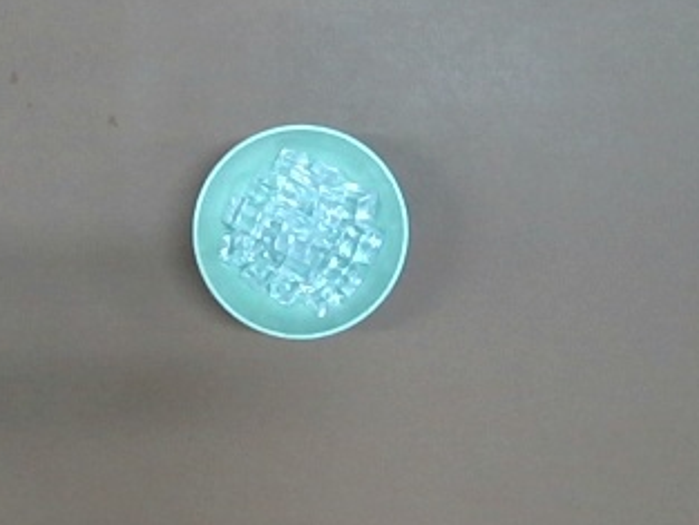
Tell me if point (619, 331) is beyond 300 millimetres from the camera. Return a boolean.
True
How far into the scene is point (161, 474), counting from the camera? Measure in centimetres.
About 61.0 centimetres.
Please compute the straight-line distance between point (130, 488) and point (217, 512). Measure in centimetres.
About 6.5 centimetres.
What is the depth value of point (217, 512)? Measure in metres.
About 0.618 metres.
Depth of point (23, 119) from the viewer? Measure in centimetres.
About 56.6 centimetres.
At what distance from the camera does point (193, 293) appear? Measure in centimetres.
About 59.2 centimetres.
